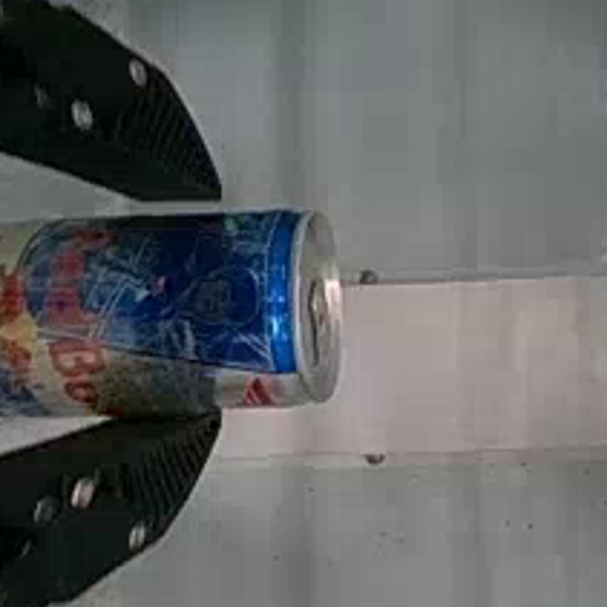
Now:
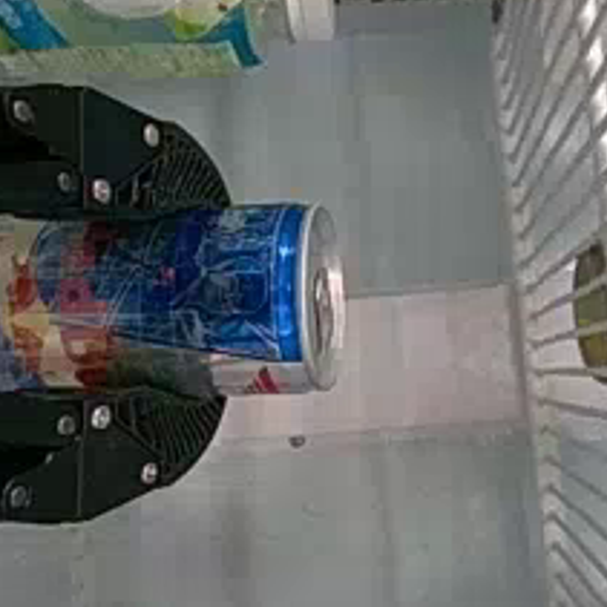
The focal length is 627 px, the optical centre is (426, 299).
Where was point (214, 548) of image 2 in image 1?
[268, 582]
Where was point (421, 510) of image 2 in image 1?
[528, 553]
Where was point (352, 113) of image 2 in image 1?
[455, 39]
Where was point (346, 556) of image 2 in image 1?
[431, 605]
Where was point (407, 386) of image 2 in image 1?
[518, 397]
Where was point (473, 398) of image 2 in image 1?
[605, 417]
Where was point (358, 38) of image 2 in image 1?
out of view
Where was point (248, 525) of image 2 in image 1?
[311, 557]
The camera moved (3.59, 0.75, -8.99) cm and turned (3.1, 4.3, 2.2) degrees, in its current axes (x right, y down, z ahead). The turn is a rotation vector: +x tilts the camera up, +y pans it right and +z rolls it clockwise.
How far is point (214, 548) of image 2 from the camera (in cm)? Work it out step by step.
In image 1: (268, 582)
Lens distortion: small
With the camera's turn undone = (268, 582) rotated by (-3.1, -4.3, -2.2) degrees = (224, 638)
Parallax in y = 638 - 548 = 90 px
Pixels from centre = 638 - 299 = 339 px
Depth = (focal length * move down - pixels from centre * move ahead) / parallax = (627 * 0.75 - 339 * (-8.99)) / 90 = (470.25 - (-3047.61)) / 90 = 3517.86 / 90 = 39.1 cm
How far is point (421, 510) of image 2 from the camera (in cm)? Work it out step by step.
In image 1: (528, 553)
Lens distortion: small
With the camera's turn undone = (528, 553) rotated by (-3.1, -4.3, -2.2) degrees = (492, 587)
Parallax in y = 587 - 510 = 77 px
Pixels from centre = 587 - 299 = 288 px
Depth = (focal length * move down - pixels from centre * move ahead) / parallax = (627 * 0.75 - 288 * (-8.99)) / 77 = (470.25 - (-2589.12)) / 77 = 3059.37 / 77 = 39.7 cm
